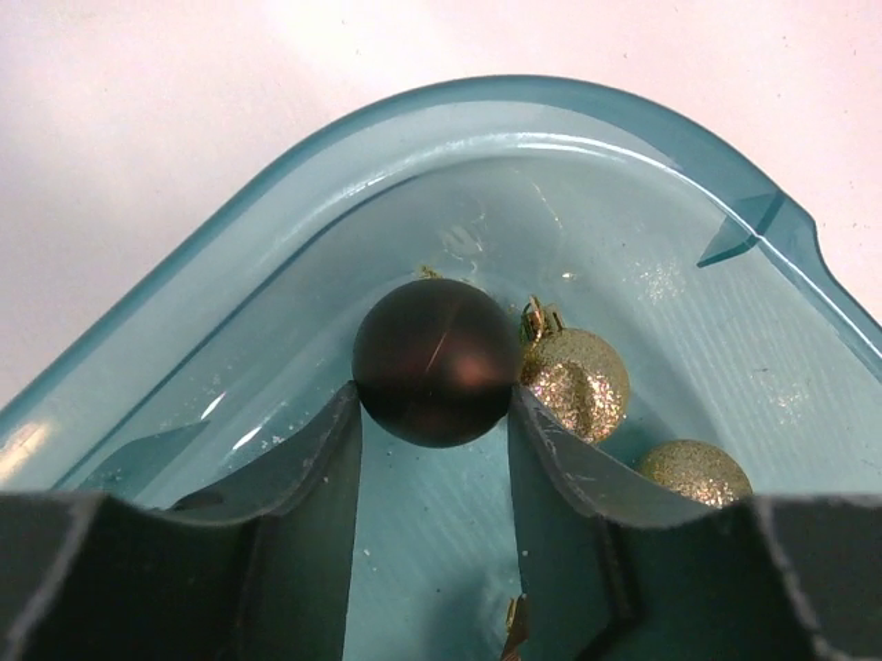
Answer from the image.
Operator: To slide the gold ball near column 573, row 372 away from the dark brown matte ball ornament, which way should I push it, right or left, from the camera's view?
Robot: right
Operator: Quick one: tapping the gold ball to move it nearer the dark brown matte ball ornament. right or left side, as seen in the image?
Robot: right
